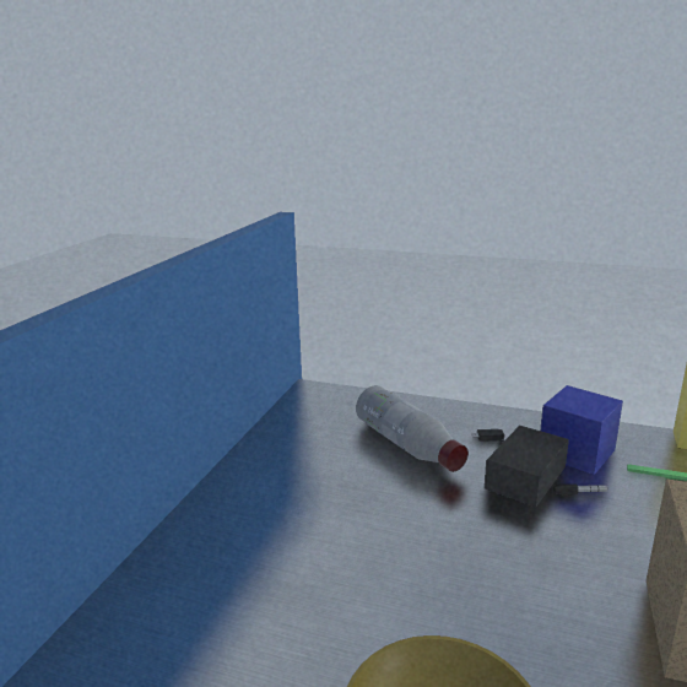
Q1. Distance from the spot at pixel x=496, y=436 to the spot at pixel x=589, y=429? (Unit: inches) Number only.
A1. 4.3

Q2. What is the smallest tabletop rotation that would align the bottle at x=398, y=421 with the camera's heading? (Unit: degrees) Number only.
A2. 33

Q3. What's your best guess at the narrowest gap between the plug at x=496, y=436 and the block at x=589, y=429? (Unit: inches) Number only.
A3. 1.7

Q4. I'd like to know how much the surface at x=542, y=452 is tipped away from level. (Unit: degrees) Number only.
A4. 0

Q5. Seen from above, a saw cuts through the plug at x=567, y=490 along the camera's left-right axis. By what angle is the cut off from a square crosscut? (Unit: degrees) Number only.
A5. 90

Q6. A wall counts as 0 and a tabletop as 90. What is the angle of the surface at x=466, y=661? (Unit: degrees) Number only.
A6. 39

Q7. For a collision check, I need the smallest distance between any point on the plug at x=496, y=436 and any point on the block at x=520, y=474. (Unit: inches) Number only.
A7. 1.1

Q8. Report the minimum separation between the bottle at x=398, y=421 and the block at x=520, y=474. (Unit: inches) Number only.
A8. 1.0

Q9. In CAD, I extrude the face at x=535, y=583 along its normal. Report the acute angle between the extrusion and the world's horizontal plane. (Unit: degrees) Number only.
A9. 90

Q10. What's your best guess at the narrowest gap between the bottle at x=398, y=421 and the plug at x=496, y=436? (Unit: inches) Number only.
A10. 1.8

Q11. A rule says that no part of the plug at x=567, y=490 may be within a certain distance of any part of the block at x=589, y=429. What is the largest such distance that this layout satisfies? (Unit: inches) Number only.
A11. 1.1

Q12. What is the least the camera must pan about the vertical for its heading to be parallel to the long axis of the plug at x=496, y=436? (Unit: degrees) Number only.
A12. 88

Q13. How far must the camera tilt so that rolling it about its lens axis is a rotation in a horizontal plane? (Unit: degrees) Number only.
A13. 68

